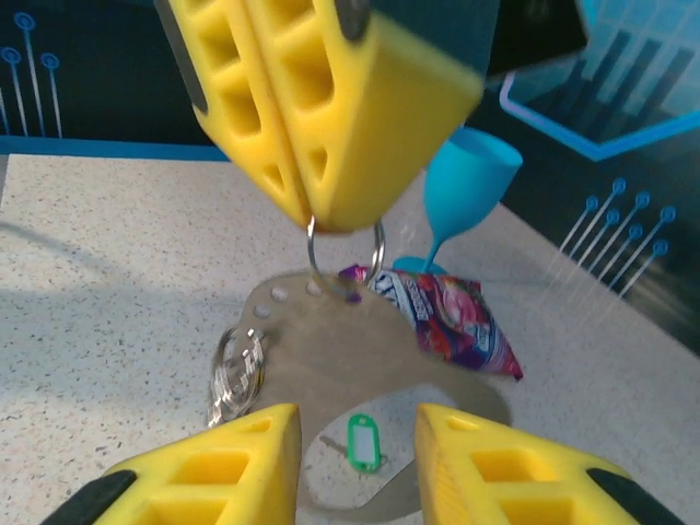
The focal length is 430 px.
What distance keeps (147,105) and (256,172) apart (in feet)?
1.982

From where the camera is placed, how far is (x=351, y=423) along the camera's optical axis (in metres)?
0.320

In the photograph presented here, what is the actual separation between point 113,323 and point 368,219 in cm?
31.9

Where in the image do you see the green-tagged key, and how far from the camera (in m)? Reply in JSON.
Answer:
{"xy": [363, 441], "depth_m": 0.311}

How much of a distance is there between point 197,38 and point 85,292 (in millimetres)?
339

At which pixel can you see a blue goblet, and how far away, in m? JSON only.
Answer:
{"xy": [465, 186], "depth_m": 0.393}

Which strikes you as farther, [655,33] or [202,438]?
[655,33]

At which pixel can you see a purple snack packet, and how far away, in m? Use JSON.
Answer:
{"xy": [459, 317], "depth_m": 0.410}

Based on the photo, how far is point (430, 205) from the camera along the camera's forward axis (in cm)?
43.4

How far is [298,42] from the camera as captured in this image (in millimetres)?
69

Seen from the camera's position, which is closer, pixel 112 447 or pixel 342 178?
pixel 342 178

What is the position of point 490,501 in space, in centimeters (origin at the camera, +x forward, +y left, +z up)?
(5.6, -1.8, -3.1)

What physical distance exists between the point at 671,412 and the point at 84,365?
0.532 m

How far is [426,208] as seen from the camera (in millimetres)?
447

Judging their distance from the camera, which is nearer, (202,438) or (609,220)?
(202,438)

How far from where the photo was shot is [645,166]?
56.1 cm

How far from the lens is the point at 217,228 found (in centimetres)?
47.7

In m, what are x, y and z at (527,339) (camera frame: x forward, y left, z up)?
(0.463, -0.191, -0.079)

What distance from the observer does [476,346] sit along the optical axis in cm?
39.0

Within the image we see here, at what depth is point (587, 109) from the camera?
62.2 centimetres
